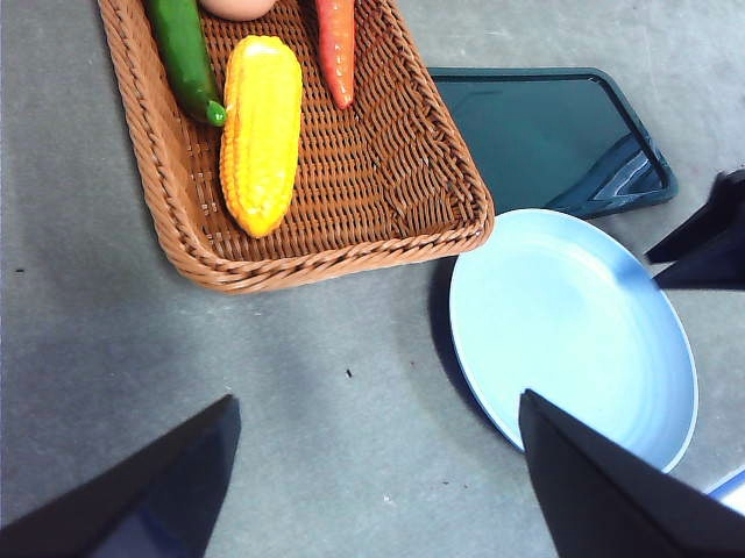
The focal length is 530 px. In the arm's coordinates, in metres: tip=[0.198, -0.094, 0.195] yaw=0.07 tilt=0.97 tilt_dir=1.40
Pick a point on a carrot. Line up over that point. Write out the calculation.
Carrot: pixel (335, 48)
Going straight down, the gripper lands at: (267, 522)
Error right in the picture ≈ 0.006 m
Error up in the picture ≈ 0.306 m
Picture right, in the arm's axes = (cos(yaw), sin(yaw)) = (cos(0.07), sin(0.07)) = (0.998, 0.070)
Picture up, in the arm's axes = (-sin(yaw), cos(yaw)) = (-0.070, 0.998)
Move = error right · picture right + error up · picture up = 0.006 · (0.998, 0.070) + 0.306 · (-0.070, 0.998) = (-0.015, 0.306) m
Goal = tip + move = (0.198, -0.094) + (-0.015, 0.306) = (0.183, 0.212) m
Distance to move = √((-0.015)² + 0.306²) = 0.306 m
Lined up before the move (within 0.02 m)? 0.306 ≥ 0.02, so no
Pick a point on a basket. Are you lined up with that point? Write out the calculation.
Basket: pixel (384, 187)
Going straight down, the gripper lands at: (267, 522)
Error right in the picture ≈ 0.055 m
Error up in the picture ≈ 0.219 m
Picture right, in the arm's axes = (cos(yaw), sin(yaw)) = (cos(0.07), sin(0.07)) = (0.998, 0.070)
Picture up, in the arm's axes = (-sin(yaw), cos(yaw)) = (-0.070, 0.998)
Move = error right · picture right + error up · picture up = 0.055 · (0.998, 0.070) + 0.219 · (-0.070, 0.998) = (0.040, 0.222) m
Goal = tip + move = (0.198, -0.094) + (0.040, 0.222) = (0.238, 0.128) m
Distance to move = √(0.040² + 0.222²) = 0.226 m
Lined up (within 0.02 m)? 0.226 ≥ 0.02, so no
